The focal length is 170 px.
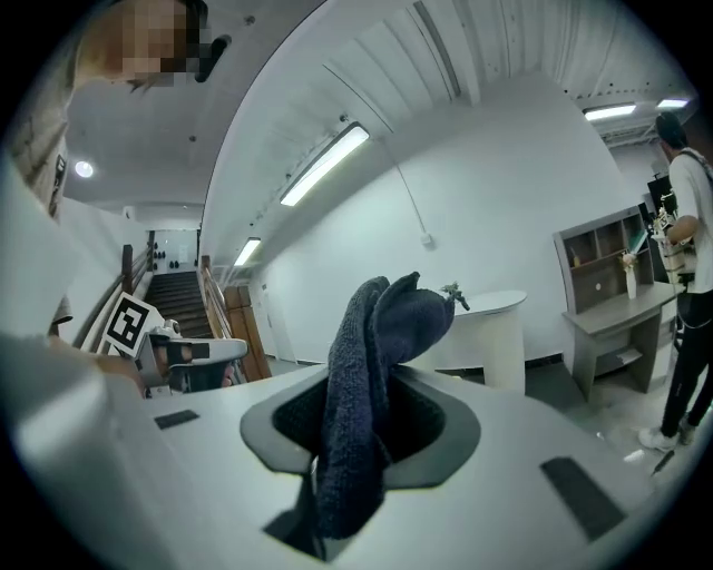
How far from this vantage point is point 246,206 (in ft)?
6.231

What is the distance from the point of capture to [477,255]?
1.172 meters

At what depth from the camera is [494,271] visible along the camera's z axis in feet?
3.630

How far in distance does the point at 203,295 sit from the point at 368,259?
265.1 cm

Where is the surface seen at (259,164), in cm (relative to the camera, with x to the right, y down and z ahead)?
(-102.4, -124.0, 137.0)

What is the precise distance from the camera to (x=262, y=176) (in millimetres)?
1550

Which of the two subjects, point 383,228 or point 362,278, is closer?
point 383,228

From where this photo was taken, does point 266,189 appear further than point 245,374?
Yes

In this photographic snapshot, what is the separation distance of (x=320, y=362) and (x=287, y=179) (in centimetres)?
269.2

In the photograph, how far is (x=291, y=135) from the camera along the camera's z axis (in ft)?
3.939

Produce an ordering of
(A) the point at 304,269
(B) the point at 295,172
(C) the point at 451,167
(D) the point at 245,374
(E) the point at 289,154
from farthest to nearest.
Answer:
(A) the point at 304,269
(B) the point at 295,172
(E) the point at 289,154
(C) the point at 451,167
(D) the point at 245,374

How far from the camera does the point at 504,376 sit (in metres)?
0.775

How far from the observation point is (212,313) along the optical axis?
2.130 meters

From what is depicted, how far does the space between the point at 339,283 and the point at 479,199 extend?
5.615 ft

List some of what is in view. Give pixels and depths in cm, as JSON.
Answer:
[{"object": "dark blue cloth", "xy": [368, 377], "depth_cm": 7.6}]

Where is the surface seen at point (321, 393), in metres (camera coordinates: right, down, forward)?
(-0.019, 0.056, 0.077)

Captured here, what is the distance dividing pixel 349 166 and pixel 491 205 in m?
1.609

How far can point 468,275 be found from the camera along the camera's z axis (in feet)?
4.045
